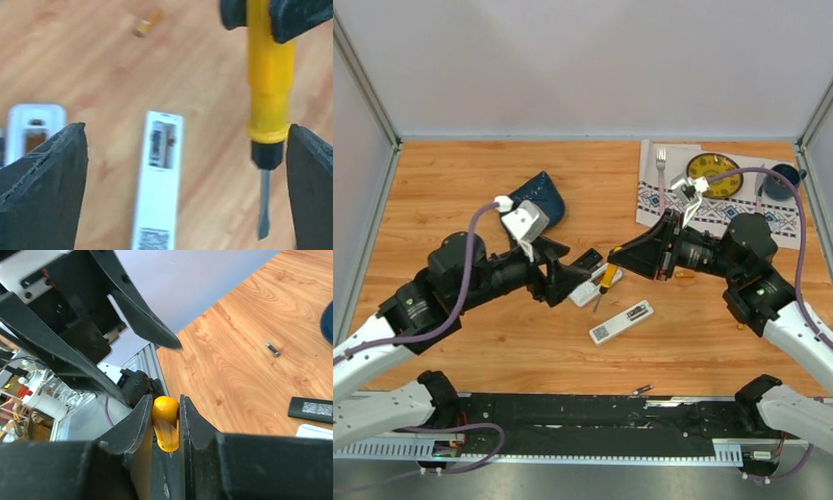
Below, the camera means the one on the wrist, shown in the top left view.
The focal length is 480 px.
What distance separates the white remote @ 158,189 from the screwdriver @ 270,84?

The distance is about 27.9cm.

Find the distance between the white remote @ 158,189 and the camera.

Estimated at 44.3cm.

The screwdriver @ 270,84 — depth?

Looks like 17.8cm.

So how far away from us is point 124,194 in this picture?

I'd say 45.5cm.

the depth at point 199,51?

Around 53.7cm.

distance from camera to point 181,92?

About 51.1cm.

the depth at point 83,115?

47.9cm from the camera.

